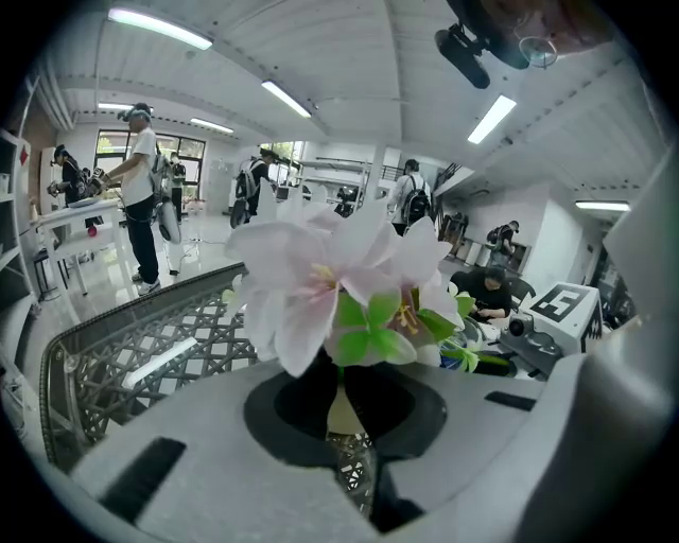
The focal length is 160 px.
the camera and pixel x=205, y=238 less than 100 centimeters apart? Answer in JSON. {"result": false}
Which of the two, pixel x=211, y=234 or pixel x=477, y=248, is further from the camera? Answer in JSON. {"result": "pixel x=477, y=248"}
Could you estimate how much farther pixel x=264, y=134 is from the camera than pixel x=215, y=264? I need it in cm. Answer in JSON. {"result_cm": 193}
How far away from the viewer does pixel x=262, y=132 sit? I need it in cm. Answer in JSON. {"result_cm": 345}
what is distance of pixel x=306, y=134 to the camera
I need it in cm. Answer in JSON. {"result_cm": 358}
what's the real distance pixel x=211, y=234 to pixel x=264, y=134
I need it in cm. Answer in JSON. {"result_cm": 343}
